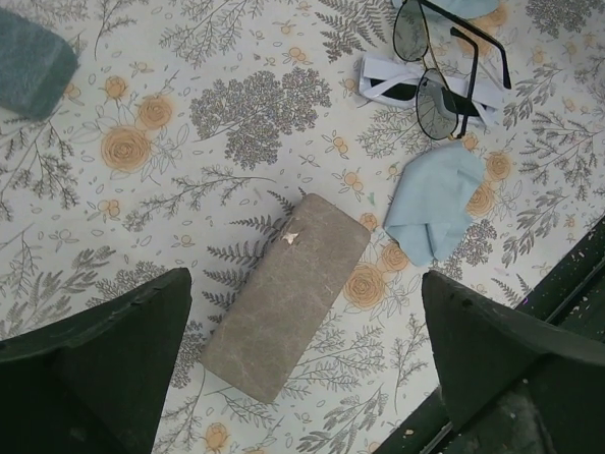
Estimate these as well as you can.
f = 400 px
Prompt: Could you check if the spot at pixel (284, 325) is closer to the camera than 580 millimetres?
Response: Yes.

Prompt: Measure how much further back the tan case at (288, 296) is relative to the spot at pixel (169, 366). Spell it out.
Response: One hundred seventy-nine millimetres.

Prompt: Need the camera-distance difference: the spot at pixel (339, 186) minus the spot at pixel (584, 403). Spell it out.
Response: Three hundred five millimetres.

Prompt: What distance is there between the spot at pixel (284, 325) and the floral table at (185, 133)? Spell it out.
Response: One hundred eighty-five millimetres.

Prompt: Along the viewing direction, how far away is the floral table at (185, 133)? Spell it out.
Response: Three hundred forty-eight millimetres.

